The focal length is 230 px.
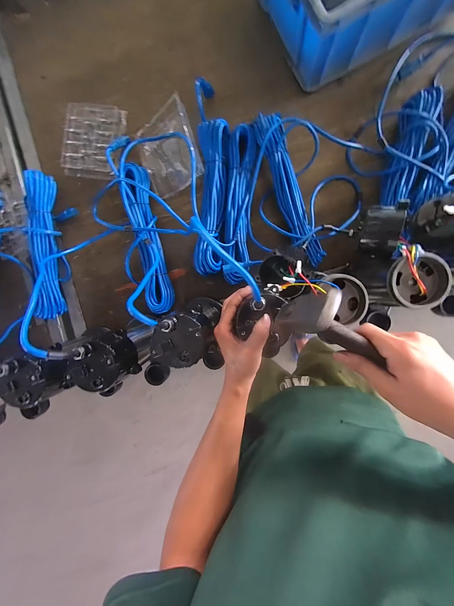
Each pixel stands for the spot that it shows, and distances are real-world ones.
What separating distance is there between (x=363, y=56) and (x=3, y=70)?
0.921 metres

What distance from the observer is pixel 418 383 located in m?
0.222

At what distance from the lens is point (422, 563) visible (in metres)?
0.186

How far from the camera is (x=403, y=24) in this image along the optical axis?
482 mm

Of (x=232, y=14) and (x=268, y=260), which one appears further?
(x=232, y=14)

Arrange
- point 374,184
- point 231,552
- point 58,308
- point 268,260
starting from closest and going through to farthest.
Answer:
point 231,552 → point 268,260 → point 374,184 → point 58,308

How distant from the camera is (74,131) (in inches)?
23.42

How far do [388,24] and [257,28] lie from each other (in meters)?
0.287

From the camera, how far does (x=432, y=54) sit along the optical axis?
1.665 ft

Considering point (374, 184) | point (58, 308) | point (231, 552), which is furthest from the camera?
point (58, 308)

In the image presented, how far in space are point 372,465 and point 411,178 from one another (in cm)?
55.1

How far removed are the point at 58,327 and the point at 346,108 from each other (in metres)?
0.897

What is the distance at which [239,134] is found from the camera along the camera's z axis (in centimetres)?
51.7

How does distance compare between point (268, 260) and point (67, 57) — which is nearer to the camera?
point (268, 260)

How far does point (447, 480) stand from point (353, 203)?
0.516 metres

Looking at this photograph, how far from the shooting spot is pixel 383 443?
0.329 meters

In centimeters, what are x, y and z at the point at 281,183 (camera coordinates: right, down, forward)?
(12.0, -26.5, 51.7)

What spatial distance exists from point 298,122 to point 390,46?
307 millimetres

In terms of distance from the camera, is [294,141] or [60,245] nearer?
[294,141]

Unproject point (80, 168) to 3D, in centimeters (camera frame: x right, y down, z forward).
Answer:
(-36.9, -33.9, 58.6)

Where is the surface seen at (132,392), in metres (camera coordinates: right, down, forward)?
(-0.650, 0.615, 1.606)

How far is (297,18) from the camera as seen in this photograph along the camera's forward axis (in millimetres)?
456

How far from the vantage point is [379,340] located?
9.79 inches
